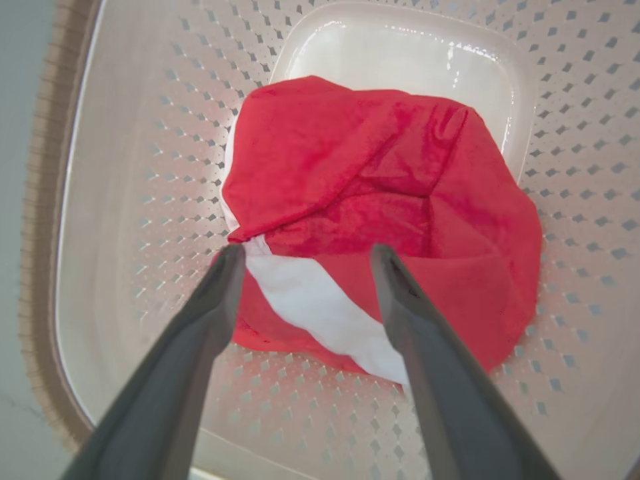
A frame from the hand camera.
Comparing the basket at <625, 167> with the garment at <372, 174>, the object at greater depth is the garment.
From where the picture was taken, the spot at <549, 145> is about seven inches away.
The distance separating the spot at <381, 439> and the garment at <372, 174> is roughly six inches.
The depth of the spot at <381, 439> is seven inches.
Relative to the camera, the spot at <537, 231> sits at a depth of seven inches.
